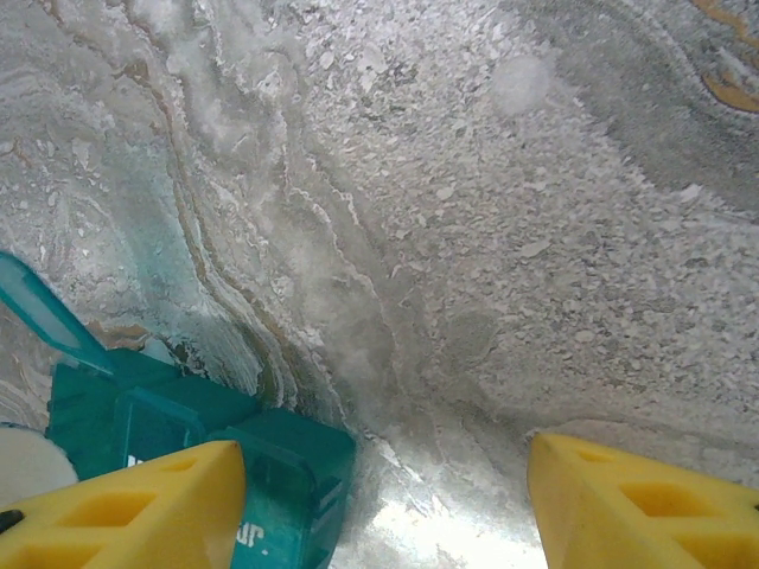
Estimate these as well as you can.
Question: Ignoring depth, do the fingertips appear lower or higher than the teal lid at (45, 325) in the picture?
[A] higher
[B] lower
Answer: B

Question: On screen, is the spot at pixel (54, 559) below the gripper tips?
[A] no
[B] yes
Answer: B

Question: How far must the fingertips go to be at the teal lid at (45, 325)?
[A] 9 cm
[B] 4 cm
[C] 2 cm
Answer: A

